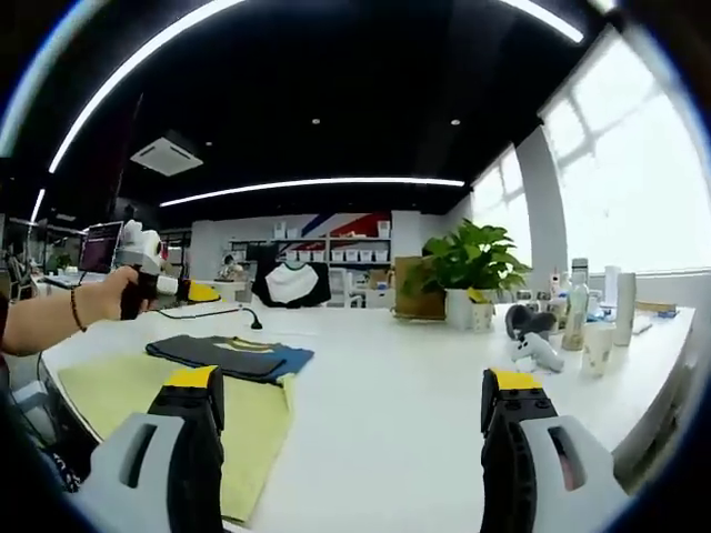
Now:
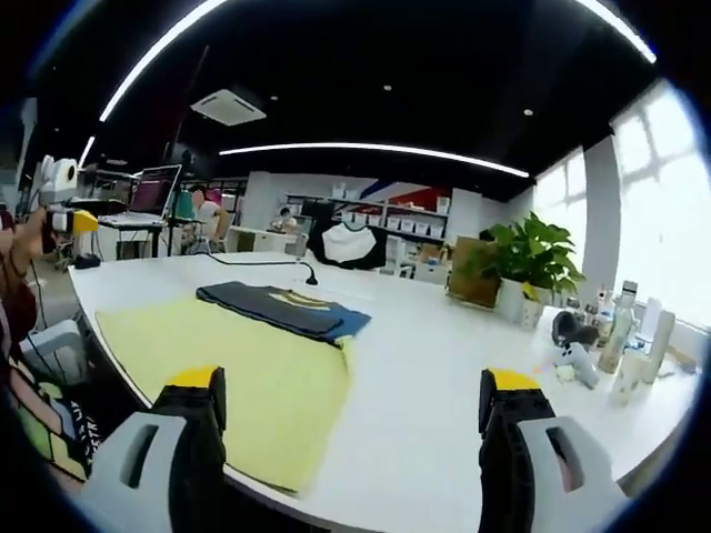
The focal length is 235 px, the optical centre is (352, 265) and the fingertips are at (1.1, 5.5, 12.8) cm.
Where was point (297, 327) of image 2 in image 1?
[240, 372]
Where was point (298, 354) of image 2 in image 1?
[240, 398]
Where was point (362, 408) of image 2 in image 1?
[305, 440]
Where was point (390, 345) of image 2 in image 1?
[333, 377]
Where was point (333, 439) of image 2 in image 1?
[277, 471]
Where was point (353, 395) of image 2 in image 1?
[294, 430]
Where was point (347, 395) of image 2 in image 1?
[288, 430]
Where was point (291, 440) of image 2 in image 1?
[238, 475]
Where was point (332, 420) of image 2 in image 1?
[276, 454]
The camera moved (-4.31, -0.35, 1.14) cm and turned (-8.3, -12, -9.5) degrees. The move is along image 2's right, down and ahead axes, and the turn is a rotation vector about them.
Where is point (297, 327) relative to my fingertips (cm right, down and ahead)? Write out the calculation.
Same point in image 1: (240, 372)
Lens distortion: too large to triangulate
Depth ~ 35.8 cm
Right of the camera ~ -8.9 cm
Down from the camera ~ 9.8 cm
From the fingertips = (right, down, depth) - fingertips = (-8.9, 9.8, 35.8) - (1.1, 5.5, 12.8) = (-10.0, 4.3, 23.0) cm
If I closed now, would that point be between the fingertips? no
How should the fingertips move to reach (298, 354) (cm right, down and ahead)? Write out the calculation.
Same point in image 1: (240, 398)
Lens distortion: too large to triangulate
Depth ~ 28.7 cm
Right of the camera ~ -7.2 cm
Down from the camera ~ 11.7 cm
From the fingertips = (right, down, depth) - fingertips = (-7.2, 11.7, 28.7) - (1.1, 5.5, 12.8) = (-8.3, 6.2, 15.9) cm
If I closed now, would that point be between the fingertips? no
